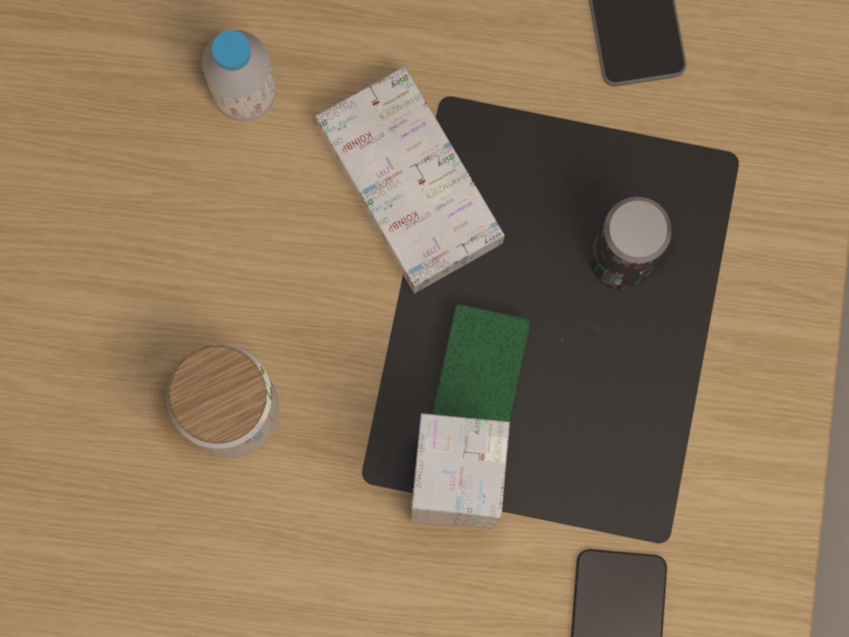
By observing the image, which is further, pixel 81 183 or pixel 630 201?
pixel 81 183

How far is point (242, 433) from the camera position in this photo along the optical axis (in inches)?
60.93

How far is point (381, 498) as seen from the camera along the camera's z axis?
5.432 ft

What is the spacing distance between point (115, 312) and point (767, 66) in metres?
0.597

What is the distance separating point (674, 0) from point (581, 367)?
1.082ft

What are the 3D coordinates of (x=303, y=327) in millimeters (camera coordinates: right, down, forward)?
(-102, 7, 1677)

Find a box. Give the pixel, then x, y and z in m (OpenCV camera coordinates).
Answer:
(409, 179), at (-0.012, -0.116, 1.657)

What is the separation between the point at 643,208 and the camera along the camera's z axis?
1.557 m

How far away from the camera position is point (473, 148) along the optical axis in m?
1.701

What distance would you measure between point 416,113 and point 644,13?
22.2 centimetres

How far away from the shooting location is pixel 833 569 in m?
2.258

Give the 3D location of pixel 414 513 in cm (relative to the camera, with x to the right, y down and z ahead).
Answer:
(-0.8, 14.9, 152.2)

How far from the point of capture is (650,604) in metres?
1.635

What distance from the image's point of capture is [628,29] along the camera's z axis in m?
1.710

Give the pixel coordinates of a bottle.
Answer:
(239,76)

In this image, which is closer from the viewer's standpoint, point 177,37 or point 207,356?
point 207,356

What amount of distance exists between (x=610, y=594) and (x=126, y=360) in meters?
0.449

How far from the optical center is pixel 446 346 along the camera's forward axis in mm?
1675
